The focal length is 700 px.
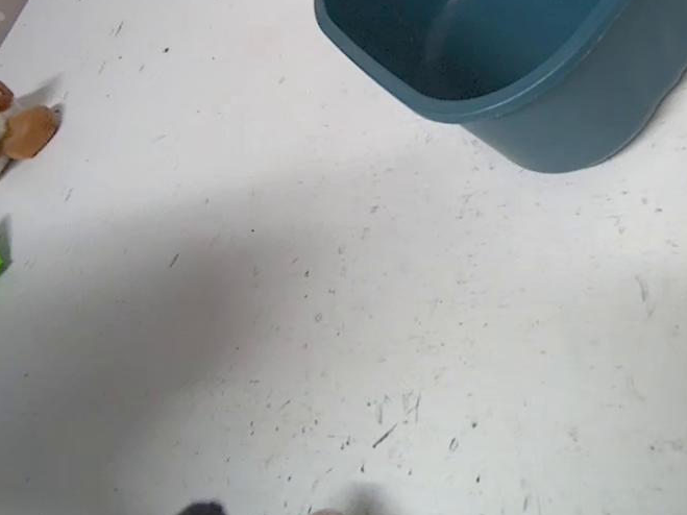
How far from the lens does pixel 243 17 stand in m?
0.49

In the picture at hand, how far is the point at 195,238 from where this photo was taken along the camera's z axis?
1.372ft

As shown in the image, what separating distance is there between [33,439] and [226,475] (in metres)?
0.15

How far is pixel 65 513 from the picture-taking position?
39.6 cm

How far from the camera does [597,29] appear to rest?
18.6cm

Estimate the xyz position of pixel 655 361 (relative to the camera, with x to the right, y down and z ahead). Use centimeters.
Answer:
(9.5, 3.2, 20.7)

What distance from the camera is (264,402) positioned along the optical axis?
0.33 m

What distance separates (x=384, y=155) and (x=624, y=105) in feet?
0.46

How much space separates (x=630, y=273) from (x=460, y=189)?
0.297ft

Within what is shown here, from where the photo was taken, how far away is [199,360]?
37.2 cm

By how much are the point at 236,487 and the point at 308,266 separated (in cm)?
8.6

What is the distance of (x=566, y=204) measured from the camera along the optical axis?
0.828ft

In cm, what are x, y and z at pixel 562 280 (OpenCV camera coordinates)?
(7.6, 0.9, 24.3)

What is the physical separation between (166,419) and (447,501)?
164 millimetres

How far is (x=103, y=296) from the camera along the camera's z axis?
45.8cm

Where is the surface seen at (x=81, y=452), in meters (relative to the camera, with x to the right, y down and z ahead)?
(-0.112, 0.081, 0.408)

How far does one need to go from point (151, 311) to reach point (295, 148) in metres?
0.10

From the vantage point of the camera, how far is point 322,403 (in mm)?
304
